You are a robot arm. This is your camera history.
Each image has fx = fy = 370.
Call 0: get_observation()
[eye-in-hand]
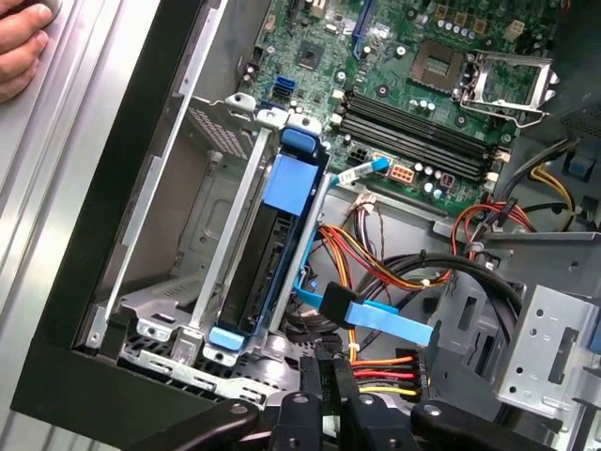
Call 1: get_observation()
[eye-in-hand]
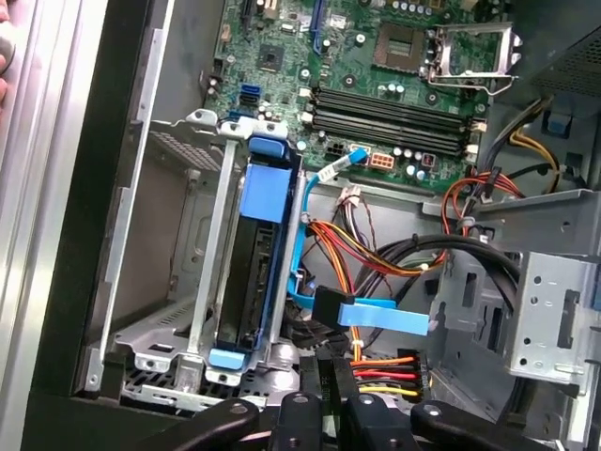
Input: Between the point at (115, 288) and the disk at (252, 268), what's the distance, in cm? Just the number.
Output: 6.3
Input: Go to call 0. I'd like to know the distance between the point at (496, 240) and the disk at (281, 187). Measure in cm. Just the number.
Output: 19.7
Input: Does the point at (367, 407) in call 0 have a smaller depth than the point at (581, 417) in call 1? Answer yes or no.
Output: Yes
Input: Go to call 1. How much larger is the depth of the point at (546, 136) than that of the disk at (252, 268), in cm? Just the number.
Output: 15.0
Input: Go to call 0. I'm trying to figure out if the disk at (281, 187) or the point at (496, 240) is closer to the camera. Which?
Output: disk at (281, 187)
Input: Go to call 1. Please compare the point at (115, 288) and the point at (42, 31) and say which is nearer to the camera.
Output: point at (115, 288)
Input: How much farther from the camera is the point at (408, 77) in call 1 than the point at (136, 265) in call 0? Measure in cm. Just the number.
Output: 9.2
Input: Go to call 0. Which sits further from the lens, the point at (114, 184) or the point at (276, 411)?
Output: point at (114, 184)
